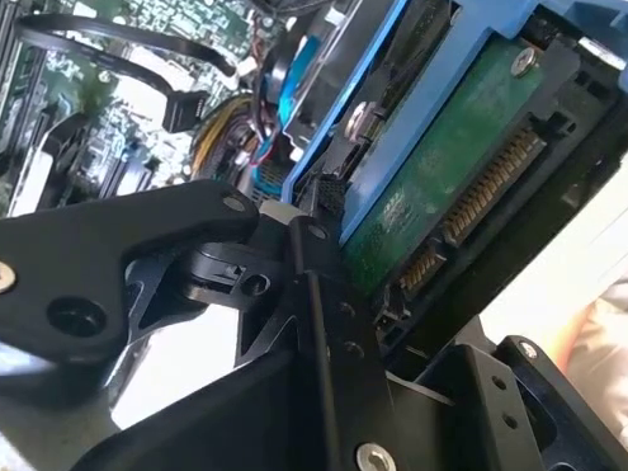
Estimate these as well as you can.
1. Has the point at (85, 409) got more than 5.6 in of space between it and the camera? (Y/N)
N
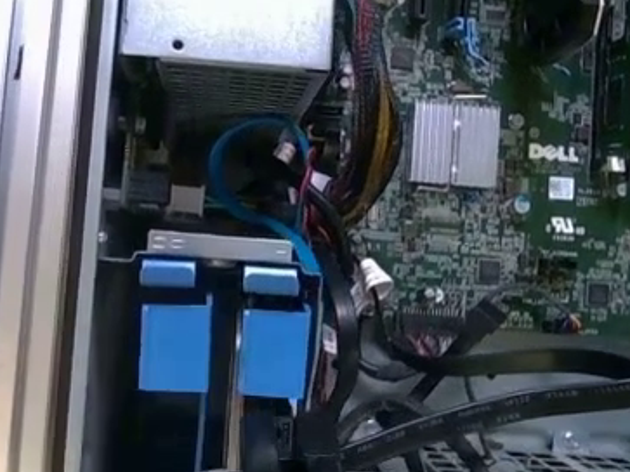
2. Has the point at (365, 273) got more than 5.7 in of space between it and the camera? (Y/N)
Y
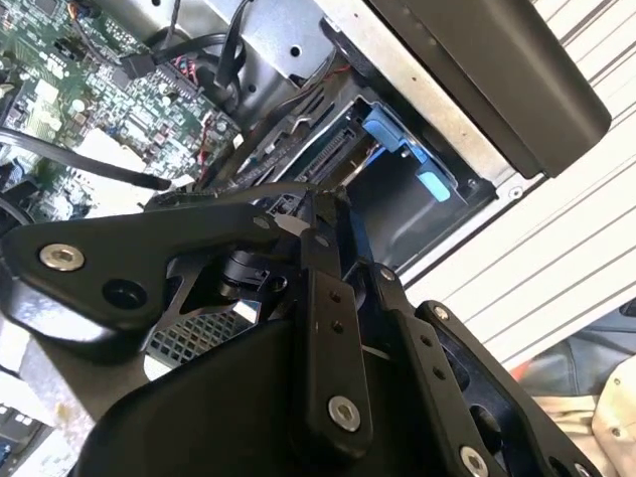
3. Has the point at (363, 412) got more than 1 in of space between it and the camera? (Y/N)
Y
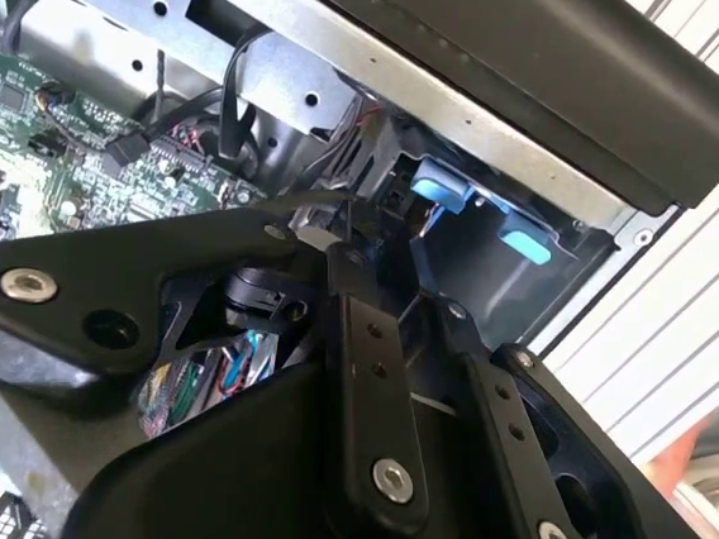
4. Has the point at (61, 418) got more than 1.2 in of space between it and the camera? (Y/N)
Y
